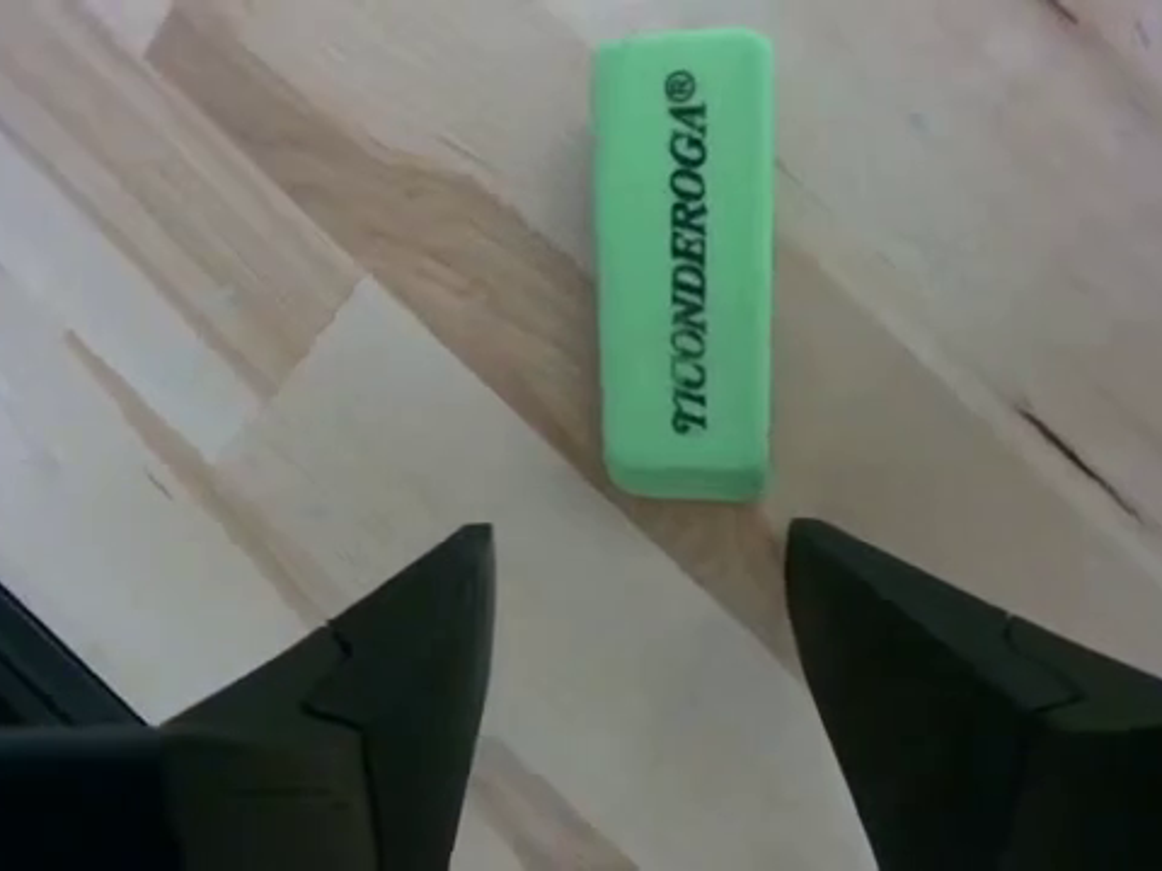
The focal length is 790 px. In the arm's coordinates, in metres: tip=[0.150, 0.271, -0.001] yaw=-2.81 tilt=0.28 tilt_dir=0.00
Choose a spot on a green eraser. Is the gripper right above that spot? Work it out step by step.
Green eraser: at (686, 83)
Spot straight below the gripper: (662, 549)
Offset right in the picture ≈ 0.002 m
Offset up in the picture ≈ 0.062 m
Picture right, in the arm's axes = (cos(yaw), sin(yaw)) = (cos(-2.81), sin(-2.81)) = (-0.946, -0.326)
Picture up, in the arm's axes = (-sin(yaw), cos(yaw)) = (0.326, -0.946)
Move = offset right × picture right + offset up × picture up = 0.002 × (-0.946, -0.326) + 0.062 × (0.326, -0.946) = (0.018, -0.059) m
Goal = tip + move = (0.150, 0.271) + (0.018, -0.059) = (0.168, 0.212) m
Distance to move = √(0.018² + (-0.059)²) = 0.062 m
Lined up (within 0.02 m)? 0.062 ≥ 0.02, so no
